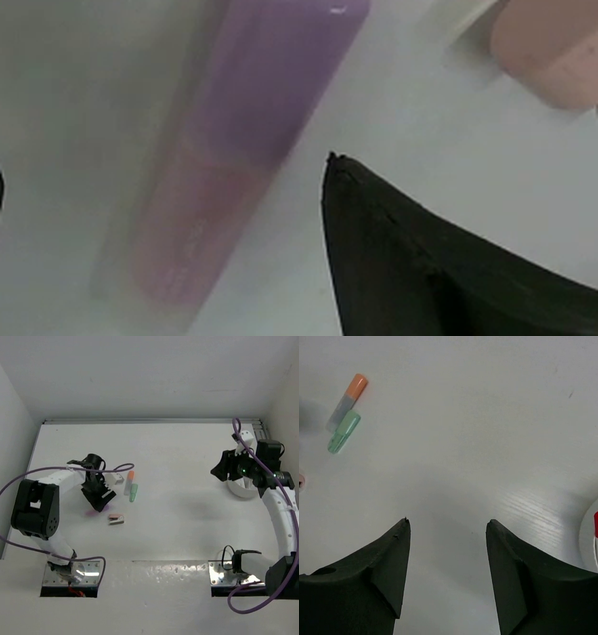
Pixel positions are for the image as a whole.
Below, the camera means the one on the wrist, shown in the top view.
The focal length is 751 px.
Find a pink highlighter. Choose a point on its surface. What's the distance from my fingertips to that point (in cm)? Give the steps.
Where the fingertips would meet: at (155, 172), depth ≈ 14.9 cm
Pink highlighter: at (243, 138), depth ≈ 14.8 cm
Forward = object depth - fingertip depth = 14.8 - 14.9 = -0.1 cm
Right of the fingertips ≈ 1.8 cm
Down from the fingertips ≈ -0.7 cm
Distance = √(forward² + right² + down²) = √((-0.1)² + 1.8² + (-0.7)²) = 1.9 cm
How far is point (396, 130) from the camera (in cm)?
17.2
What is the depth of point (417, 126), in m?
0.171
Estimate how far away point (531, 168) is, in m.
0.182
